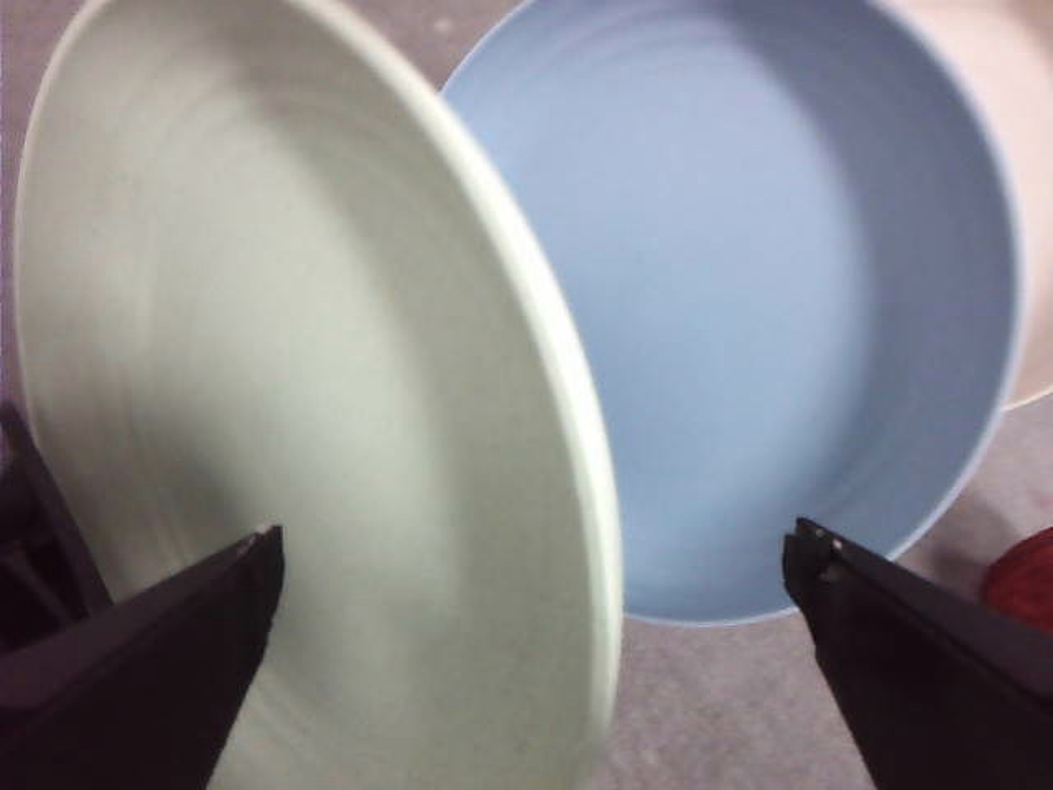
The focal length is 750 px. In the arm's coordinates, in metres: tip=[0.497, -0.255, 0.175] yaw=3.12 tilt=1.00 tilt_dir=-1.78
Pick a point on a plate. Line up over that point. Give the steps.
Plate: pixel (293, 320)
Spot straight below the gripper: (529, 595)
Error right in the picture ≈ -0.051 m
Error up in the picture ≈ 0.067 m
Picture right, in the arm's axes = (cos(yaw), sin(yaw)) = (cos(3.12), sin(3.12)) = (-1.000, 0.022)
Picture up, in the arm's axes = (-sin(yaw), cos(yaw)) = (-0.022, -1.000)
Move = error right × picture right + error up × picture up = -0.051 × (-1.000, 0.022) + 0.067 × (-0.022, -1.000) = (0.050, -0.068) m
Goal = tip + move = (0.497, -0.255) + (0.050, -0.068) = (0.547, -0.323) m
Length of the move = √(0.050² + (-0.068)²) = 0.084 m
Lined up to begin with (within 0.02 m)? 0.084 ≥ 0.02, so no
